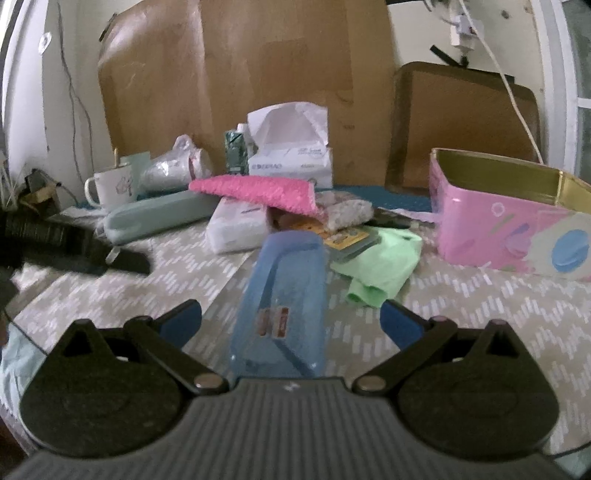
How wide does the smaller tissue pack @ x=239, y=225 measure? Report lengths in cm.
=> 6.0 centimetres
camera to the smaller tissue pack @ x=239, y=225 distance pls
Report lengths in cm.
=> 25.0 centimetres
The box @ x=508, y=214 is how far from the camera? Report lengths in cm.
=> 16.0 centimetres
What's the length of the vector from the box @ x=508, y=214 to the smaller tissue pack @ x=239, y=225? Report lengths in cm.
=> 23.1 centimetres
